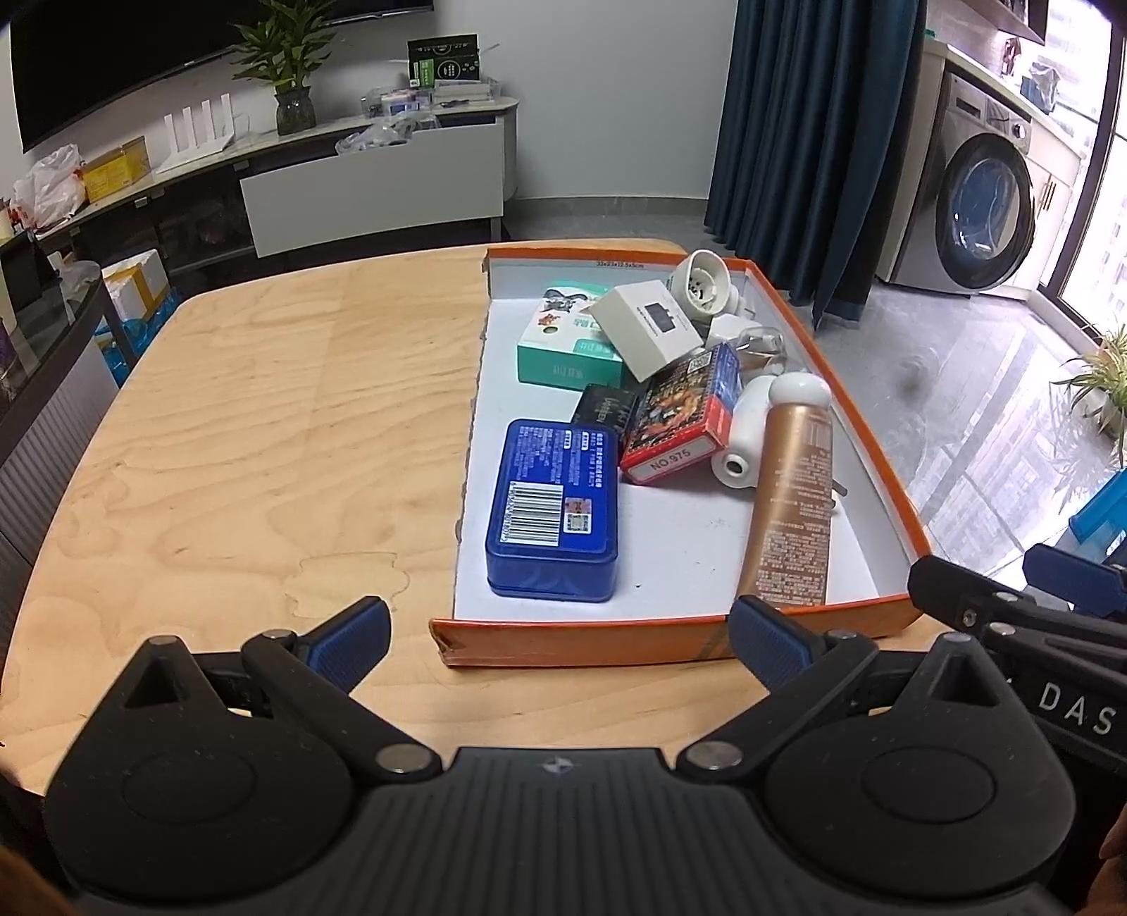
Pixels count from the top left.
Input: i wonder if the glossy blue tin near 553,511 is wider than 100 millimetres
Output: no
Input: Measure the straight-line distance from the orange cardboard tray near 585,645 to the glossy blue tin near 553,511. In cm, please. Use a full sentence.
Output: The distance of the orange cardboard tray near 585,645 from the glossy blue tin near 553,511 is about 6.3 centimetres.
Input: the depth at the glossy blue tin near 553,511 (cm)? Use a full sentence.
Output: The glossy blue tin near 553,511 has a depth from the camera of 23.7 centimetres.
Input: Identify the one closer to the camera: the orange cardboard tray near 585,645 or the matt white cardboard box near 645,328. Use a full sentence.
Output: Between the matt white cardboard box near 645,328 and the orange cardboard tray near 585,645, the nearer to the camera turns out to be the orange cardboard tray.
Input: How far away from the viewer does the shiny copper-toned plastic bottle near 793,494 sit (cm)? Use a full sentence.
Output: From where the picture was taken, the shiny copper-toned plastic bottle near 793,494 is about 22.7 centimetres away.
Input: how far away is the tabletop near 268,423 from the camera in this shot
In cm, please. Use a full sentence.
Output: The tabletop near 268,423 appears at a camera distance of 32.7 centimetres.
